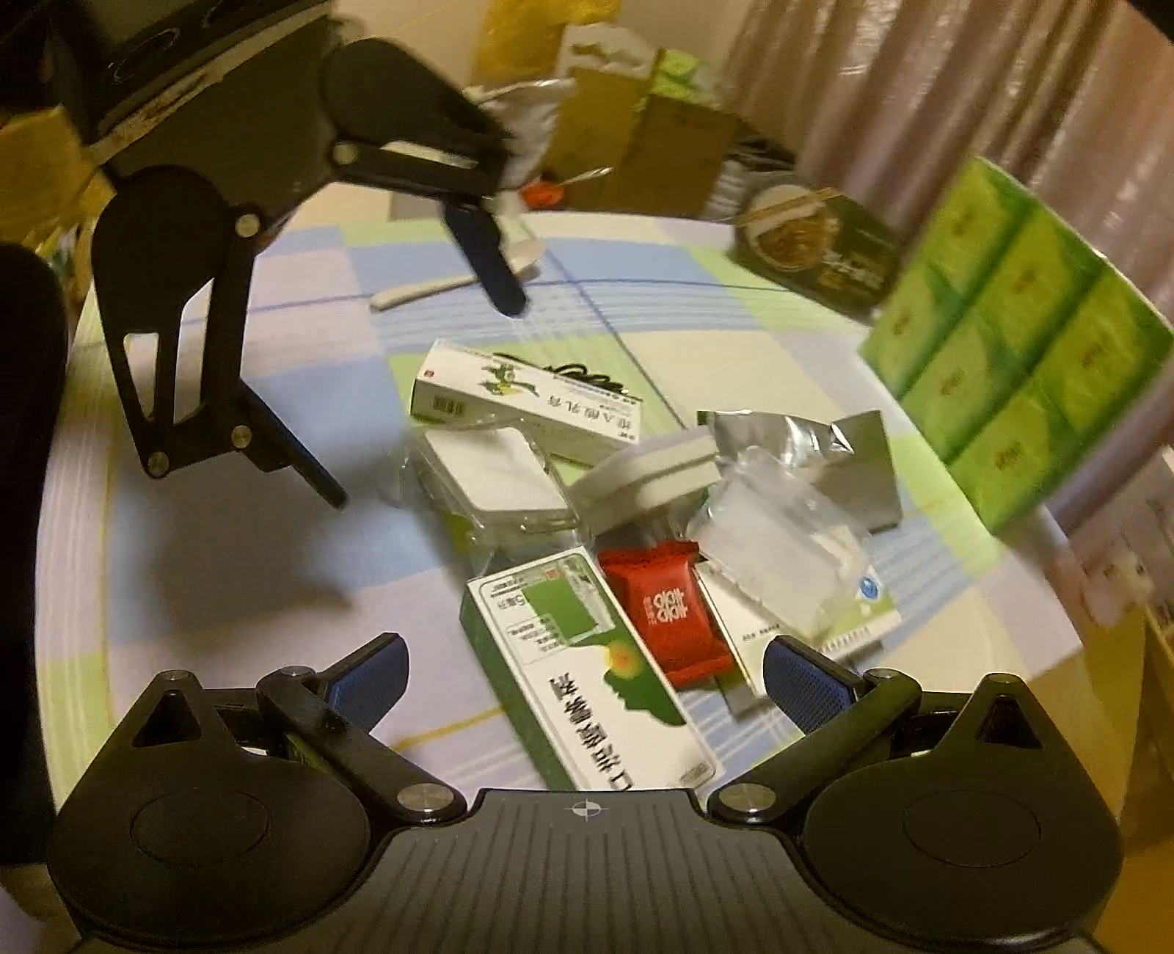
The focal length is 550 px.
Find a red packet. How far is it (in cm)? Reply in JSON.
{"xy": [654, 584], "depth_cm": 21.0}
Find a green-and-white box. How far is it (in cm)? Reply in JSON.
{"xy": [593, 707], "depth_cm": 16.8}
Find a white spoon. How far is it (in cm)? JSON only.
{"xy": [397, 296], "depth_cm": 31.9}
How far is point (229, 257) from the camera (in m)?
0.104
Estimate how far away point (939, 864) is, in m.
0.038
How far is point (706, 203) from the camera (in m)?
1.346
